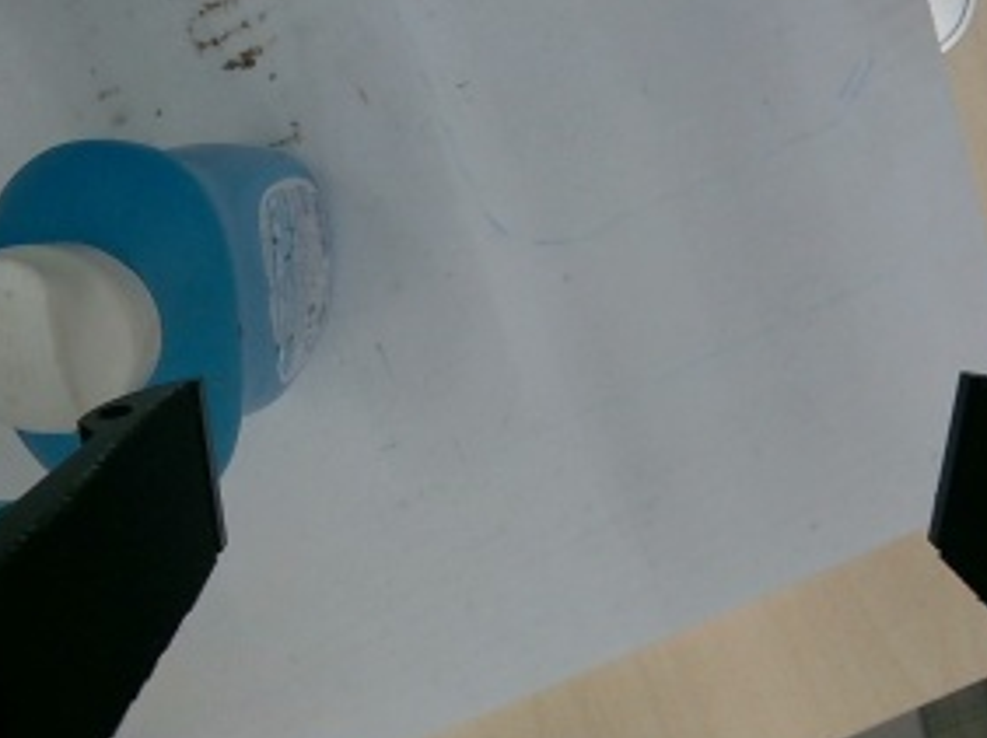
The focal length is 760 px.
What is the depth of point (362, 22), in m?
0.296
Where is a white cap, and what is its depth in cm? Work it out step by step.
Location: (47, 323)
Opposite edges: (49, 246), (49, 431)
Apparent span = 431 - 246 = 185 px
Real span ≈ 3.1 cm
Depth = focal length * real span / apparent span = 760 * 3.1 / 185 = 12.7 cm
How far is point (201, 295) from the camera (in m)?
0.154
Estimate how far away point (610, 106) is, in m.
0.311
